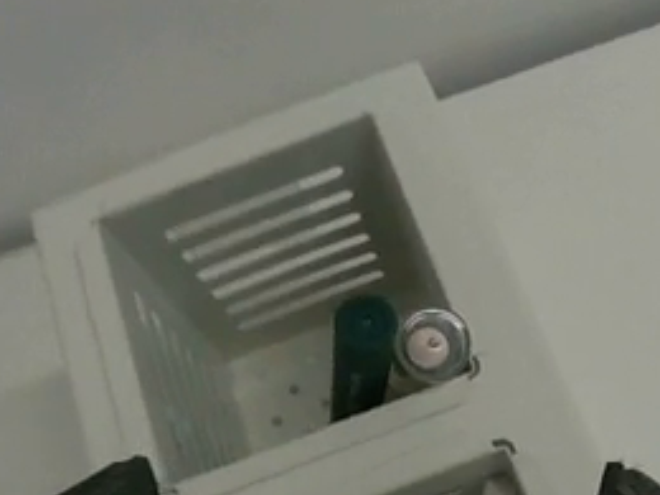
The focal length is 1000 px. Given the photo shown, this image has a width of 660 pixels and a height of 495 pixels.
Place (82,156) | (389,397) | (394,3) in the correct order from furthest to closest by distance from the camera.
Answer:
1. (82,156)
2. (394,3)
3. (389,397)

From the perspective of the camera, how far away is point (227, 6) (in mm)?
348

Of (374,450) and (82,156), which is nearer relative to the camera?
(374,450)

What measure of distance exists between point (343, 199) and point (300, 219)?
0.045ft

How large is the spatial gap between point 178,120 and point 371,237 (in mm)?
120

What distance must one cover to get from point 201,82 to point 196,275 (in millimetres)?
107

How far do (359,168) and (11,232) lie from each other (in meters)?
0.204

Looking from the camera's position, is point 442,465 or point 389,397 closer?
point 442,465

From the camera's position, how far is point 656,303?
0.344m

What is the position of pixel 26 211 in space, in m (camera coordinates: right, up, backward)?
(-0.120, 0.013, -0.412)

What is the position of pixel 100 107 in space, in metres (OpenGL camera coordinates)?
(-0.082, 0.049, -0.374)

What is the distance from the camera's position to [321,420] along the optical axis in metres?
0.333

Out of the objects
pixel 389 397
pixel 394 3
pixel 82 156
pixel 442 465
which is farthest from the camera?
pixel 82 156

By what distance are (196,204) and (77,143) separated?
14.0 cm

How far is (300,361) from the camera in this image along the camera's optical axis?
0.340 m

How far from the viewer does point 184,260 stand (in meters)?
0.282

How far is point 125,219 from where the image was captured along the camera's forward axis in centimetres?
25.9

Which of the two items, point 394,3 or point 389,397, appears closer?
point 389,397

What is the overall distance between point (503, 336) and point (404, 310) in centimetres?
12.0

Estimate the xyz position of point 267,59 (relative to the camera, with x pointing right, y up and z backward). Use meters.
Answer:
(-0.022, 0.067, -0.372)

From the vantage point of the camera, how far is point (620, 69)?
38.9 cm

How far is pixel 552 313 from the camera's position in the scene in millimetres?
352

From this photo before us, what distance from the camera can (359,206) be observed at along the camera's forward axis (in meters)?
0.284
